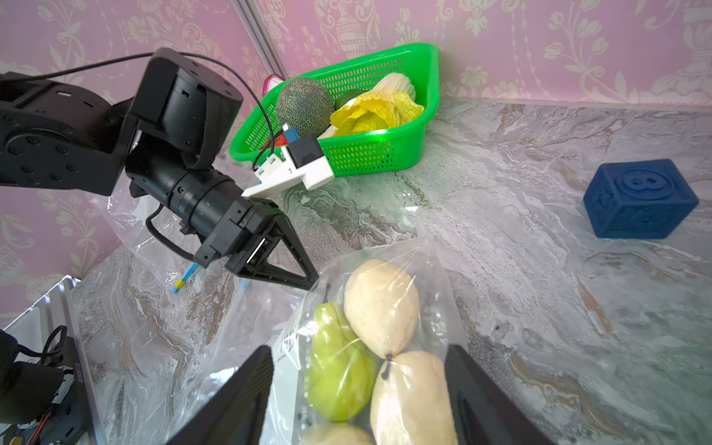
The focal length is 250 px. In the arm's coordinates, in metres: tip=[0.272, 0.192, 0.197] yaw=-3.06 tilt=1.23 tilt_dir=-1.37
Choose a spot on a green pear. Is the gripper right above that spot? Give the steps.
Green pear: pixel (342, 368)
Going straight down, the gripper lands at: (407, 406)
Gap right in the image: about -0.053 m
Gap up in the image: about 0.028 m
Image right, in the arm's axes = (cos(yaw), sin(yaw)) = (cos(-3.06), sin(-3.06)) = (-0.997, -0.082)
Image up, in the arm's axes = (-sin(yaw), cos(yaw)) = (0.082, -0.997)
Move = gap right * image right + gap up * image up = -0.053 * (-0.997, -0.082) + 0.028 * (0.082, -0.997) = (0.055, -0.024) m
Goal = tip + move = (0.272, 0.192) + (0.055, -0.024) = (0.327, 0.168) m
Length of the move = sqrt(0.055^2 + (-0.024)^2) = 0.060 m
Lined up (within 0.02 m)? 0.060 >= 0.02, so no
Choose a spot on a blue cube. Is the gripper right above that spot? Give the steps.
Blue cube: pixel (639, 198)
Going straight down, the gripper lands at: (407, 406)
Gap right in the image: about 0.230 m
Gap up in the image: about 0.144 m
Image right, in the arm's axes = (cos(yaw), sin(yaw)) = (cos(-3.06), sin(-3.06)) = (-0.997, -0.082)
Image up, in the arm's axes = (-sin(yaw), cos(yaw)) = (0.082, -0.997)
Move = gap right * image right + gap up * image up = 0.230 * (-0.997, -0.082) + 0.144 * (0.082, -0.997) = (-0.218, -0.162) m
Goal = tip + move = (0.272, 0.192) + (-0.218, -0.162) = (0.054, 0.030) m
Length of the move = sqrt((-0.218)^2 + (-0.162)^2) = 0.272 m
Lined up (within 0.02 m)? 0.272 >= 0.02, so no
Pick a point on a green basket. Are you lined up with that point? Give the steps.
Green basket: pixel (382, 150)
Going straight down, the gripper lands at: (407, 406)
Gap right in the image: about 0.000 m
Gap up in the image: about 0.301 m
Image right, in the arm's axes = (cos(yaw), sin(yaw)) = (cos(-3.06), sin(-3.06)) = (-0.997, -0.082)
Image up, in the arm's axes = (-sin(yaw), cos(yaw)) = (0.082, -0.997)
Move = gap right * image right + gap up * image up = 0.000 * (-0.997, -0.082) + 0.301 * (0.082, -0.997) = (0.025, -0.300) m
Goal = tip + move = (0.272, 0.192) + (0.025, -0.300) = (0.297, -0.108) m
Length of the move = sqrt(0.025^2 + (-0.300)^2) = 0.301 m
Lined up (within 0.02 m)? 0.301 >= 0.02, so no
